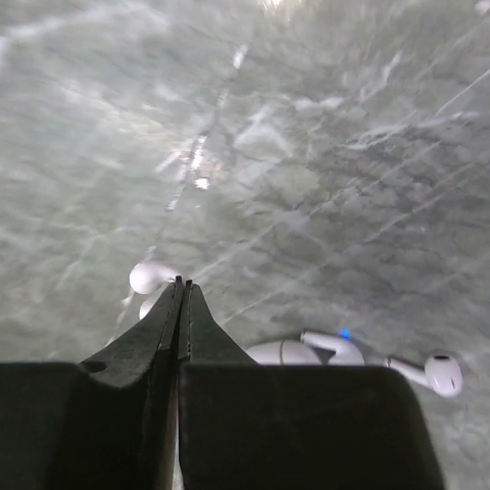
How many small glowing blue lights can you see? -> I can see one small glowing blue light.
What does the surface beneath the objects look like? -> Grey-green marble-like stone with pale veins
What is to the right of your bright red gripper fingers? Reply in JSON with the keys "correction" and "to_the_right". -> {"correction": "My gripper fingers are black, not bright red.", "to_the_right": "a white earbud"}
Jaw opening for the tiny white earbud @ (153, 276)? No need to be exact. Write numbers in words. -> One centimetre
